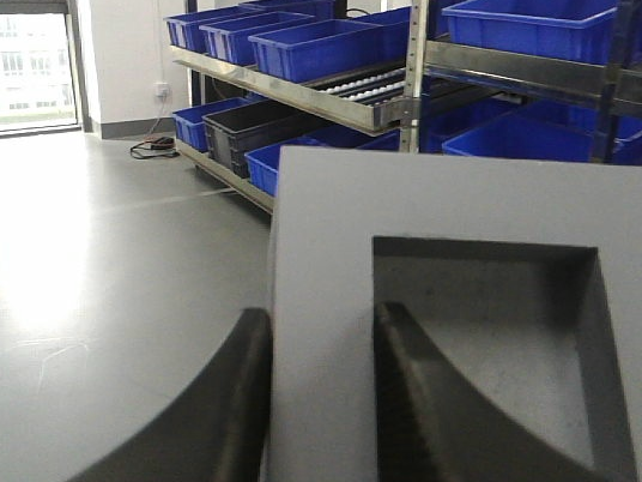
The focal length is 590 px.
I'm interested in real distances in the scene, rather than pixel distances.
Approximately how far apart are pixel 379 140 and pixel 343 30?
19.95 inches

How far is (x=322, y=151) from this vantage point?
0.13 metres

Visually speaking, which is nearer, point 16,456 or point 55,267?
point 16,456

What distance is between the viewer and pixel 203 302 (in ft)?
7.29

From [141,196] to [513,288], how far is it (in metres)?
3.21

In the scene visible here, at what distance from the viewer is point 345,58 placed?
231.3 centimetres

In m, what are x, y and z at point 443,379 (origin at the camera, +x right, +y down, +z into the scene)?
(0.018, 0.021, 0.090)

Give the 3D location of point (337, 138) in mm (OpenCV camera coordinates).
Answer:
(77, -478, 2729)

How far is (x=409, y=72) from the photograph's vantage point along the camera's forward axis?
1.88 meters

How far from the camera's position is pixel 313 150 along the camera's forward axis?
0.13 metres

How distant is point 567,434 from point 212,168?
300.7 cm

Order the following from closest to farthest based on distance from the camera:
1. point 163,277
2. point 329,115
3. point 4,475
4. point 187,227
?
1. point 4,475
2. point 329,115
3. point 163,277
4. point 187,227

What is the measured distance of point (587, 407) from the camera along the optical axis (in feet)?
0.42

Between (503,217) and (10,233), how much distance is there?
2.97 meters

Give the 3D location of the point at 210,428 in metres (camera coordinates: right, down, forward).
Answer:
(-0.014, 0.023, 0.076)

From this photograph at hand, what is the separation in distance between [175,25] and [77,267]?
1393 millimetres

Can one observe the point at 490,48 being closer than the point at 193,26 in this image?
Yes

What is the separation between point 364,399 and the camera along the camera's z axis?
11.9 cm

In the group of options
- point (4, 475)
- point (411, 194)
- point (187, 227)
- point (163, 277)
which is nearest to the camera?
point (411, 194)

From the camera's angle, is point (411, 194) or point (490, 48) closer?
point (411, 194)

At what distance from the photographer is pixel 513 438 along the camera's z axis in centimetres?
7.6

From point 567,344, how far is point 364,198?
6.1 centimetres

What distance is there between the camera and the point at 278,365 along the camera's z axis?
11.9 centimetres
